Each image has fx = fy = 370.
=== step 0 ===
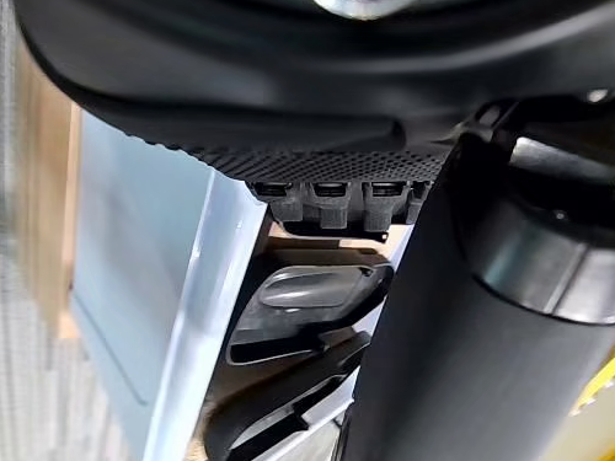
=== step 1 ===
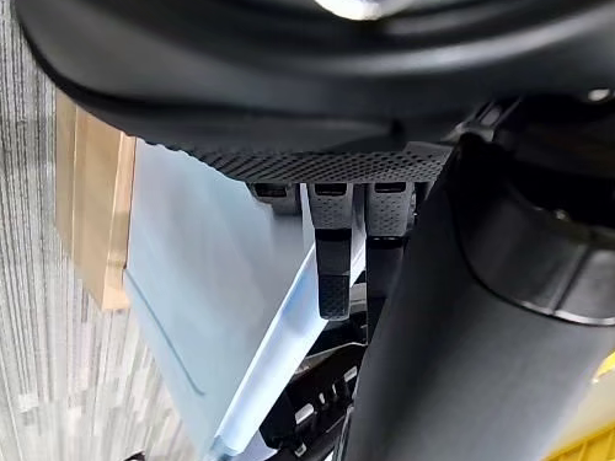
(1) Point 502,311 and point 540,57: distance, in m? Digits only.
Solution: 0.032
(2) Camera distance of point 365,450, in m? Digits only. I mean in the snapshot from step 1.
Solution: 0.074
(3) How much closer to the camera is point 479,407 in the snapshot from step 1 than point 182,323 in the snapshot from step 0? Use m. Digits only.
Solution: 0.187
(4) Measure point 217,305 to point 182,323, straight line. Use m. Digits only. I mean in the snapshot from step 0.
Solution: 0.045
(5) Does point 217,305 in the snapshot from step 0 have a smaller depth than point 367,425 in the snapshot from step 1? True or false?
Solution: False
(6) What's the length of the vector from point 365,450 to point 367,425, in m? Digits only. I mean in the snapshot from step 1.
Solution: 0.006
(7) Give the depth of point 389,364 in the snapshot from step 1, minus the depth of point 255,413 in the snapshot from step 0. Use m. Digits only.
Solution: -0.310
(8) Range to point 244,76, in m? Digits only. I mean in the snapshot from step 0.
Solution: 0.049
